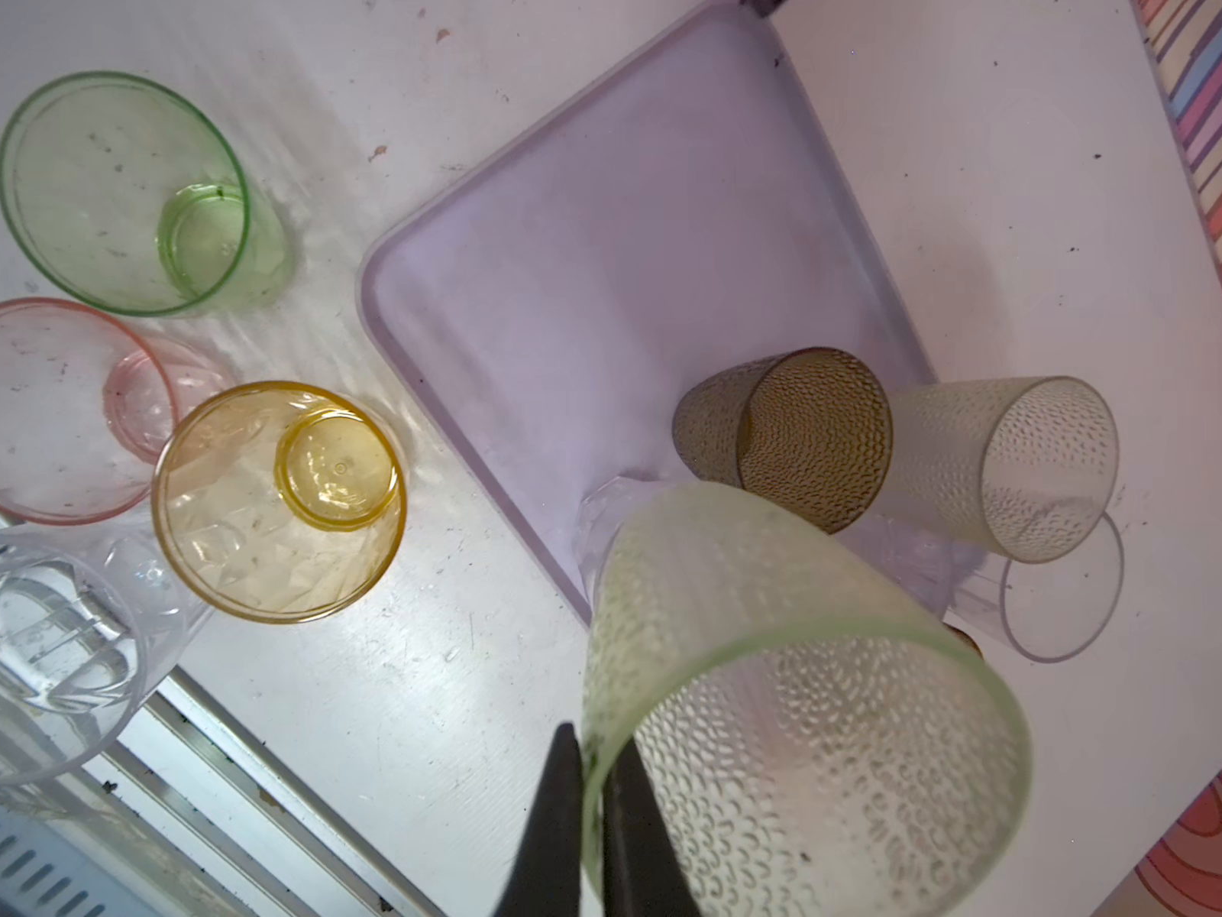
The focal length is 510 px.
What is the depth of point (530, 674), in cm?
30.8
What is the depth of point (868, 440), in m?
0.23
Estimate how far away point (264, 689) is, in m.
0.28
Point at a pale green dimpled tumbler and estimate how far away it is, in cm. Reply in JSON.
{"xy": [159, 227], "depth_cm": 23.2}
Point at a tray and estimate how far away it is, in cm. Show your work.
Location: (652, 246)
Endpoints: (457, 449), (841, 176)
Size in pixels = √((841 - 457)² + (449 - 176)²) = 471 px
True size ≈ 27.4 cm
Distance from the camera = focal length × true size / size in pixels = 510 × 27.4 / 471 = 29.7 cm
